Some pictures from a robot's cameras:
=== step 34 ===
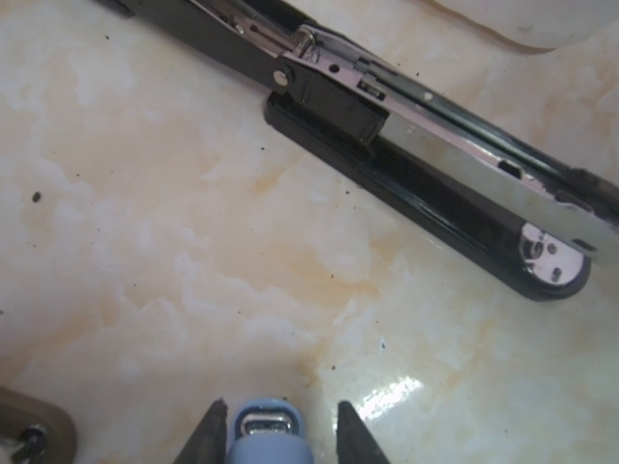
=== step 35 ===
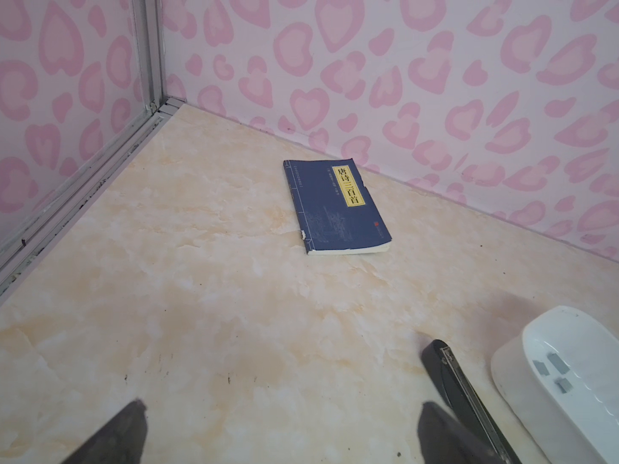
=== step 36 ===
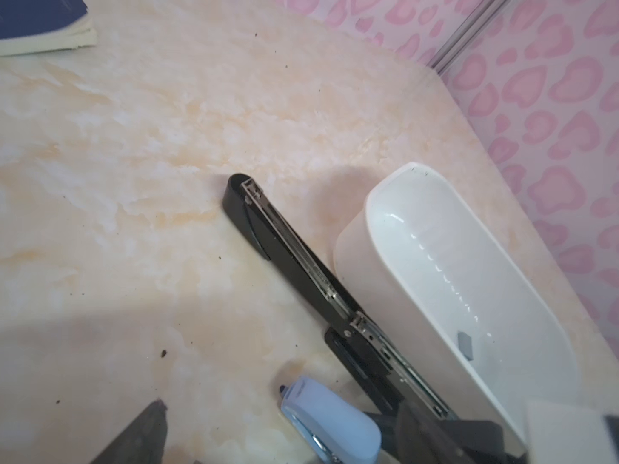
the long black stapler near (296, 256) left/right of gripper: Right
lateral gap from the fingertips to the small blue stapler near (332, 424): Right: 33 millimetres
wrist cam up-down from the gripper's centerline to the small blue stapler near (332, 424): Down: 71 millimetres
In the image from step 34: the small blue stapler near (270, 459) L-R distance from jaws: Left: 2 millimetres
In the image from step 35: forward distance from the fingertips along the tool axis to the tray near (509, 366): 174 millimetres
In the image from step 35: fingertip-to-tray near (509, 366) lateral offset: Right: 268 millimetres
